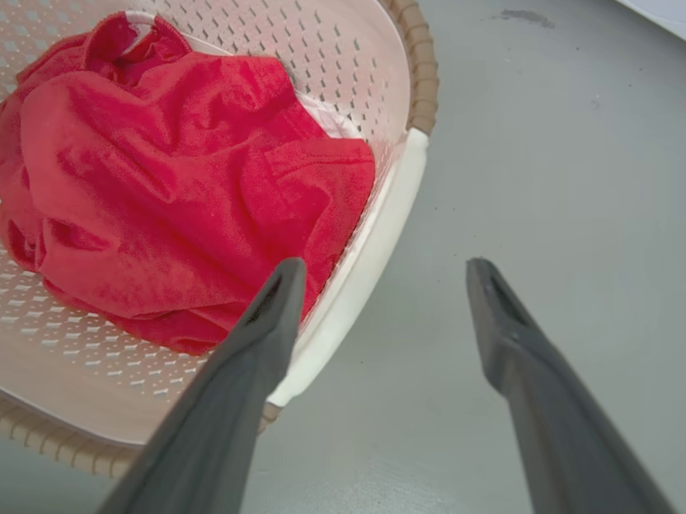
<question>What distance separates point (635, 240) from the camera in meters?</question>
<answer>0.316 m</answer>
<question>Which one is closer to the lens, point (642, 200) or point (154, 176), in this image?</question>
<answer>point (154, 176)</answer>
<question>What depth does the camera see point (18, 25) at in meters?</question>
<answer>0.303 m</answer>
<question>Estimate depth: point (283, 120). Answer in meters.</question>
<answer>0.309 m</answer>
<question>How far away from the viewer does point (448, 418) sit in meters?</question>
<answer>0.294 m</answer>
<question>Report the point-to-point distance between point (154, 176) and point (283, 120). Answer in meters.</question>
<answer>0.099 m</answer>
<question>Can you tell how far point (622, 292) is from the camera in meters?</question>
<answer>0.315 m</answer>
<question>What distance is there between point (642, 200) and point (622, 292) in meters?</question>
<answer>0.080 m</answer>
